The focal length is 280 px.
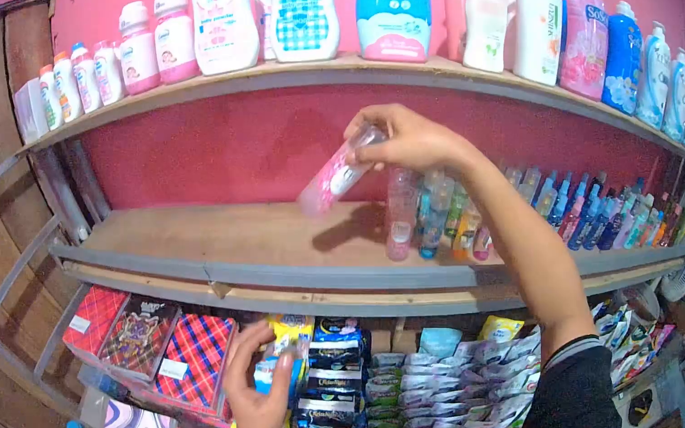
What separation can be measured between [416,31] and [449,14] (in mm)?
128

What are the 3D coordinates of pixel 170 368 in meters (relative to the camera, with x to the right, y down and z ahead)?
(-0.424, 0.379, 0.509)

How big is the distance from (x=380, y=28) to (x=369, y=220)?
430mm

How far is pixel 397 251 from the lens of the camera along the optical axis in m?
0.504

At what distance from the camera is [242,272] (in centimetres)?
45.4

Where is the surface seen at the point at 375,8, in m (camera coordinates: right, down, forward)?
(0.041, -0.241, 0.259)

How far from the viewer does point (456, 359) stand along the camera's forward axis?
0.642m

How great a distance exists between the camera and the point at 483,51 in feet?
0.920

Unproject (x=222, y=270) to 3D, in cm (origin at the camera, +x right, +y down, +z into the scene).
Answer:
(-21.5, 10.0, 45.6)

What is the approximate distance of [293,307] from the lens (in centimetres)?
46.6

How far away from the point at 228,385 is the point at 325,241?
1.214 ft

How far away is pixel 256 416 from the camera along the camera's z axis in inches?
9.37

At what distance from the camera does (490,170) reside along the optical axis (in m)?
0.249

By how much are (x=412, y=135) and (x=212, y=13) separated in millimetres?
294

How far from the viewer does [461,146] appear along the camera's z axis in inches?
10.02

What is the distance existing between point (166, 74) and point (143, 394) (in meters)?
0.798

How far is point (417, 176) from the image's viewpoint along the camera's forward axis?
1.706 ft

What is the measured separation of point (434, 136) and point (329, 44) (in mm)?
180
